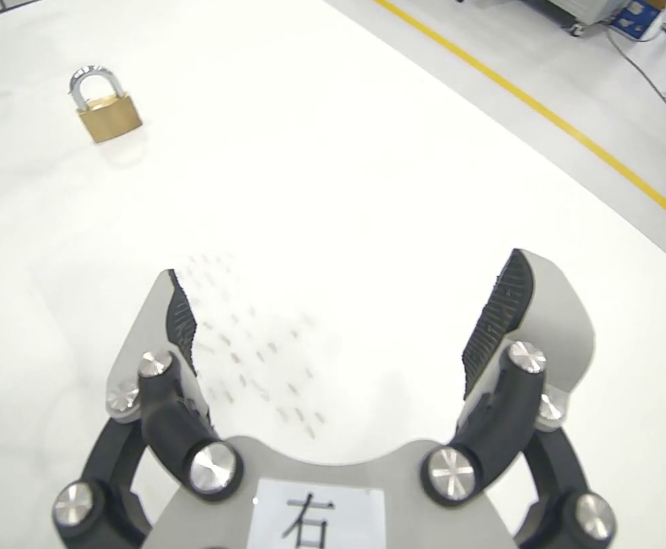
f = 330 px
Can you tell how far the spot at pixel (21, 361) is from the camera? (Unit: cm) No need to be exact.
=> The spot at pixel (21, 361) sits about 19 cm away.
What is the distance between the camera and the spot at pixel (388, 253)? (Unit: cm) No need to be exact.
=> It's about 26 cm away.
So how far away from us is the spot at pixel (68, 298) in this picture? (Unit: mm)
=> About 207 mm from the camera.
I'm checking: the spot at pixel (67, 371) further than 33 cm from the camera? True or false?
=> false
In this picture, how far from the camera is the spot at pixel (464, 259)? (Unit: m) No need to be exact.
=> Maybe 0.27 m.
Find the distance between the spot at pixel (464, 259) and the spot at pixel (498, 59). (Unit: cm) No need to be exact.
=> 217 cm or so.
